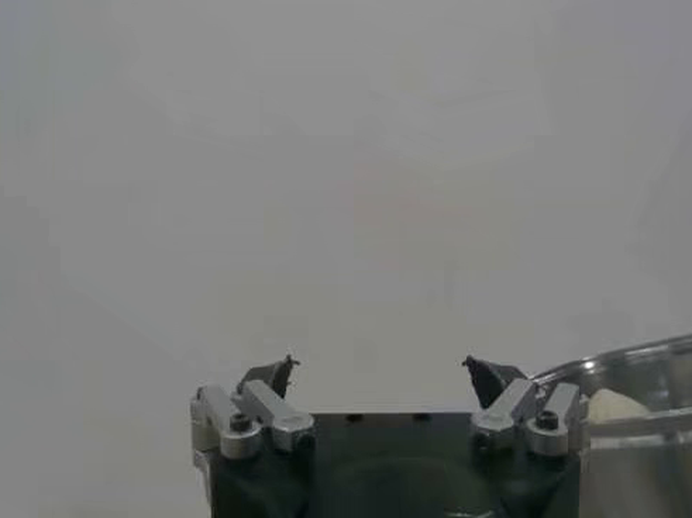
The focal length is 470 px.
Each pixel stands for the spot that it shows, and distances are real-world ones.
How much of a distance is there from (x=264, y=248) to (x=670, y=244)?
0.569 m

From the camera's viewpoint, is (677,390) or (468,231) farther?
(468,231)

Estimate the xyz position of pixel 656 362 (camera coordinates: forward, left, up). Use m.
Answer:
(0.474, -0.325, -0.108)

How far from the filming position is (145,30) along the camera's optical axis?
0.620 meters

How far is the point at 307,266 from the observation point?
2.075ft

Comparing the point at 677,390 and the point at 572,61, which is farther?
the point at 572,61

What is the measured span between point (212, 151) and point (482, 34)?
15.88 inches

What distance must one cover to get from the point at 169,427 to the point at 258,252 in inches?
10.27

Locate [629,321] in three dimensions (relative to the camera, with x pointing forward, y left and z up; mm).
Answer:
(647, -404, -89)

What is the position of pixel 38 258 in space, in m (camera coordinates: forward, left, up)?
(0.614, 0.404, 0.001)

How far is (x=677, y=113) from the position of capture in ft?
2.101

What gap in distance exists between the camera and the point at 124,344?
618mm

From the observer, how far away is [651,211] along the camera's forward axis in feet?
2.091

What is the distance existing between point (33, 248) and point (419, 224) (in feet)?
1.684

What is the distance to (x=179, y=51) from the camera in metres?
0.622

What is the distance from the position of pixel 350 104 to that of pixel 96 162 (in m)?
0.346

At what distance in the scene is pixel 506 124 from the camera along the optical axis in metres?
0.632

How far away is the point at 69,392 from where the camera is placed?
2.013 ft

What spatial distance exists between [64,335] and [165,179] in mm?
245

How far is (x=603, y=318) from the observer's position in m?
0.645
